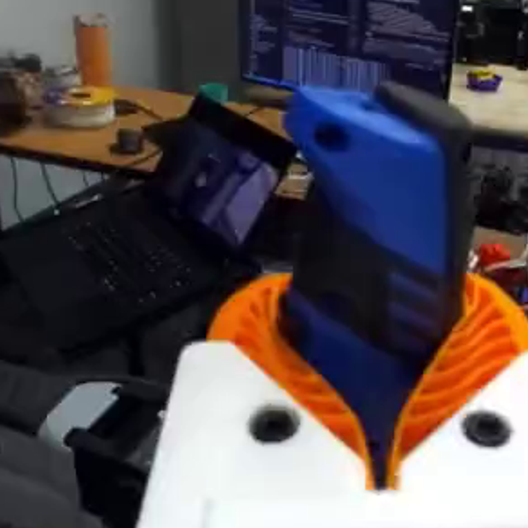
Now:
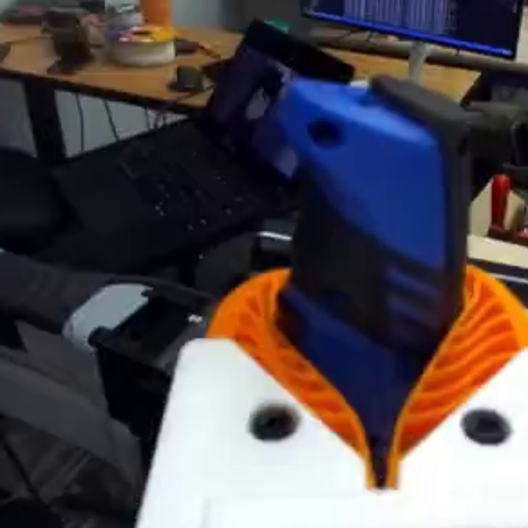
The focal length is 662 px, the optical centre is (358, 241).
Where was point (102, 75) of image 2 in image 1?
[40, 138]
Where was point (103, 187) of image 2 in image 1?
[50, 260]
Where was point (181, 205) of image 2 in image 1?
[130, 278]
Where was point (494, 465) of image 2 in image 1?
on the gripper
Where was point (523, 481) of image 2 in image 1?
on the gripper
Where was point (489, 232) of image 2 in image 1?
hidden
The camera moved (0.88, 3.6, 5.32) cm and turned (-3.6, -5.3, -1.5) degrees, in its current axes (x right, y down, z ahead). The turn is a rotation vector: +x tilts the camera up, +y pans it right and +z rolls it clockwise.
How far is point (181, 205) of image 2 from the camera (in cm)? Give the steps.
Match in image 1: (130, 278)
Lens distortion: small
Corrected for the turn = (130, 278) rotated by (3.6, 5.3, 1.5) degrees = (196, 231)
Parallax in y = 231 − 205 = 26 px
Pixels from centre = 231 − 241 = -10 px
Depth = (focal length × move down − pixels from centre × move ahead) ÷ parallax = (662 × 3.6 − (-10) × 5.32) ÷ 26 = (2383.2 − (-53.2)) ÷ 26 = 2436.4 ÷ 26 = 93.7 cm
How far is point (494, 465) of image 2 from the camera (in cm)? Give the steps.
Match in image 1: it moves with the camera, so can't triangulate
Depth ≈ 13.0 cm
